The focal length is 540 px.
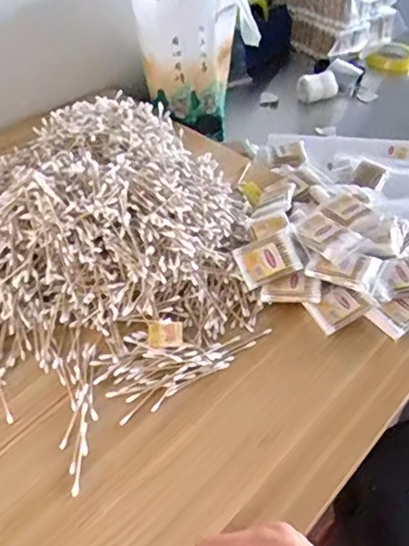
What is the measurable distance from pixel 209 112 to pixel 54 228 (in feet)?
1.598

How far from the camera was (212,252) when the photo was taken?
28.01 inches

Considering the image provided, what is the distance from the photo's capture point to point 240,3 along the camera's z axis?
983 millimetres

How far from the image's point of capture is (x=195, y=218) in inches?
28.01

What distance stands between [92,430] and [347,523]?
0.314 metres

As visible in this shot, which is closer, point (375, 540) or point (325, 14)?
point (375, 540)

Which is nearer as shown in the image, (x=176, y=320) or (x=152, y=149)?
(x=176, y=320)

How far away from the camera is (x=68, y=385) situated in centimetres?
62.4

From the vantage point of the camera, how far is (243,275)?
28.04 inches

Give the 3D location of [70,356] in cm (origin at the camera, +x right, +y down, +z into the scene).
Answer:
(-15.7, 10.0, 65.1)

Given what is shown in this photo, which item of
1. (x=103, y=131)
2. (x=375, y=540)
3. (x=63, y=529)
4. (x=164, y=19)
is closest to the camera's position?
(x=63, y=529)

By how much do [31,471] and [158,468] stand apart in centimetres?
12.8

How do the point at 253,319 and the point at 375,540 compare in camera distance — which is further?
the point at 253,319

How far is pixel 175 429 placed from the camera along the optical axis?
1.927 feet

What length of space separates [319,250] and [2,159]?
1.581 ft

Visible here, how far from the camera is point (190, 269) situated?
688 mm

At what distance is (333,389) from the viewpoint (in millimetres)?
668

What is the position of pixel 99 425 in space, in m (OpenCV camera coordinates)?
(-0.112, 0.165, 0.585)

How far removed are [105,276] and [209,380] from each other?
7.34 inches

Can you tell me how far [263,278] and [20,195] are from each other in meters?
0.319

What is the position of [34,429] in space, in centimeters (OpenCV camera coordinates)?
(-18.1, 16.9, 58.9)

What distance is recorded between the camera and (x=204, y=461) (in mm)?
582

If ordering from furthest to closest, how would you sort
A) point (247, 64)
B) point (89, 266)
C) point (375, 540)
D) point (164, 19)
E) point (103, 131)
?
point (247, 64)
point (164, 19)
point (103, 131)
point (89, 266)
point (375, 540)
